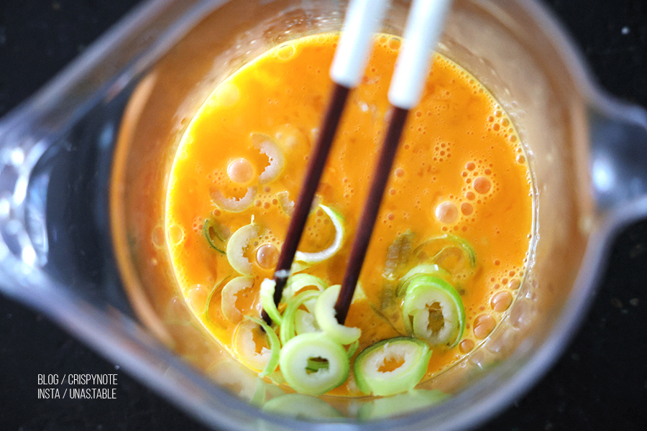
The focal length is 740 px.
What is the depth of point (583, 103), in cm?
15.4
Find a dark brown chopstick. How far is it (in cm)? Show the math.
Location: (309, 191)
Edges: (266, 320), (341, 85)
Apparent size = sqrt((341 - 266)**2 + (320 - 85)**2) = 247 px
Actual size ~ 5.3 cm
Distance = focal length * actual size / apparent size = 740 * 5.3 / 247 = 15.9 cm
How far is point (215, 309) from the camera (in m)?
0.190
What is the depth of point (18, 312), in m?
0.202
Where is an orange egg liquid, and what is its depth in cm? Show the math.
Location: (415, 203)
Edges: (171, 174), (530, 200)
Apparent size = sqrt((530 - 171)**2 + (200 - 174)**2) = 360 px
Actual size ~ 9.2 cm
Distance = focal length * actual size / apparent size = 740 * 9.2 / 360 = 18.9 cm
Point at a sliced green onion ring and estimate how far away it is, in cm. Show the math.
Location: (395, 376)
Edges: (355, 380), (430, 350)
Apparent size = sqrt((430 - 355)**2 + (380 - 350)**2) = 81 px
Actual size ~ 1.9 cm
Distance = focal length * actual size / apparent size = 740 * 1.9 / 81 = 17.4 cm
